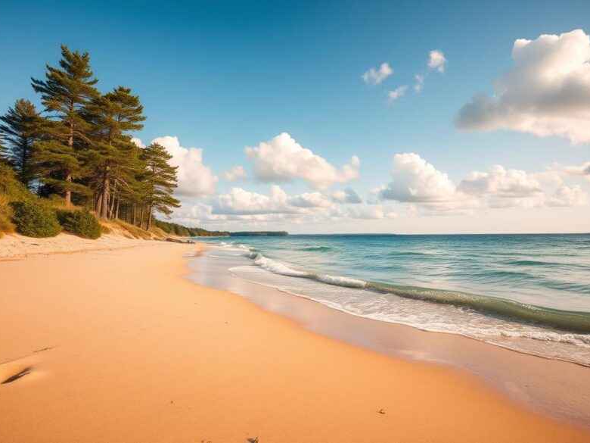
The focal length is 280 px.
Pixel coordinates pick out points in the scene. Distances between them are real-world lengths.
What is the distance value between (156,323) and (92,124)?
30.8 meters

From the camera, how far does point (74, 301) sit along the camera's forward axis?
574cm

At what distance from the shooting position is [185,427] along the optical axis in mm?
2163

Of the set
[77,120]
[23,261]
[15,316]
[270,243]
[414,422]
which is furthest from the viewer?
[270,243]

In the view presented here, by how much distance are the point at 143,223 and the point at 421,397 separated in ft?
182

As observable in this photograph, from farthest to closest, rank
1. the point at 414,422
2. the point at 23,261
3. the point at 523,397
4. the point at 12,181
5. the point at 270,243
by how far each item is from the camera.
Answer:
the point at 270,243, the point at 12,181, the point at 23,261, the point at 523,397, the point at 414,422

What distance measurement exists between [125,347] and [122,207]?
2279 inches

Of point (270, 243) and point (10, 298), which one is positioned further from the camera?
point (270, 243)

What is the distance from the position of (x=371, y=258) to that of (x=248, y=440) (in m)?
22.9

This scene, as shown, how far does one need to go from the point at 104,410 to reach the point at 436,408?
295 centimetres

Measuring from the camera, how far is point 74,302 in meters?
5.64

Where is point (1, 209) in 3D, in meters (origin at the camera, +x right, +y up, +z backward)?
(-16.17, 0.65, -15.49)

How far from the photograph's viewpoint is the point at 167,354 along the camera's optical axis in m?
3.53

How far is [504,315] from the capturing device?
6776mm

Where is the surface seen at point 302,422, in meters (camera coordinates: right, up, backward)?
(0.06, -1.65, -2.34)

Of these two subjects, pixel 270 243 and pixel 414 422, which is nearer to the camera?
pixel 414 422

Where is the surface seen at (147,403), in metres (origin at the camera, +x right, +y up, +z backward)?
(-1.27, -1.57, -2.44)

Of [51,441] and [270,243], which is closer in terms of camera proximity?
[51,441]

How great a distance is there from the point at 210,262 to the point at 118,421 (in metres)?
16.3

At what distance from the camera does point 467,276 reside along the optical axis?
43.9ft

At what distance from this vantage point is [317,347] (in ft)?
13.8

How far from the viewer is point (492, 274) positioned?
13878mm

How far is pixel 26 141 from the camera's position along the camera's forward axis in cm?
3231
